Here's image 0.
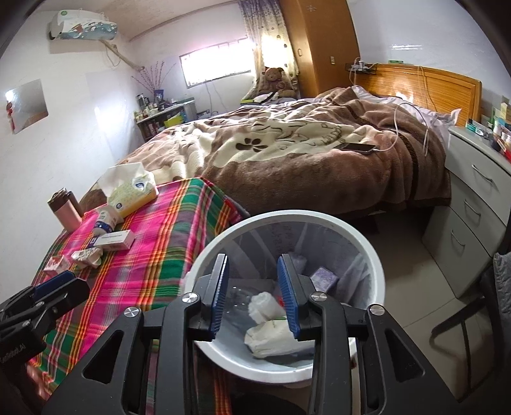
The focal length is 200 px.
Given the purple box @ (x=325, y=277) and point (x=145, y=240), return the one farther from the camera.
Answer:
point (x=145, y=240)
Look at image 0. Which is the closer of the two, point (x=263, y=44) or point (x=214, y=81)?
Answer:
point (x=263, y=44)
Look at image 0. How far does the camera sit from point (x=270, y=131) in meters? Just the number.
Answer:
0.77
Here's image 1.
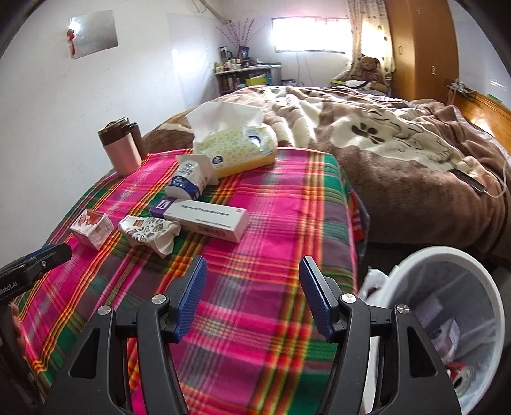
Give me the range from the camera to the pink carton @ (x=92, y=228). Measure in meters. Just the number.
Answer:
0.22
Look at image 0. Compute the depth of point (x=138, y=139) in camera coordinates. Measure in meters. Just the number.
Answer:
2.11
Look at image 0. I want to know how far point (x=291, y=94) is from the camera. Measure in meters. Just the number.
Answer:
2.09
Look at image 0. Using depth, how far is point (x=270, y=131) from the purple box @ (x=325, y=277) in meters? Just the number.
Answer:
0.66
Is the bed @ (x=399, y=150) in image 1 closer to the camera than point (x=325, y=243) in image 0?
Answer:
no
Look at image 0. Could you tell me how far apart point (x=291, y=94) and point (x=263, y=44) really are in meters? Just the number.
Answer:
0.79
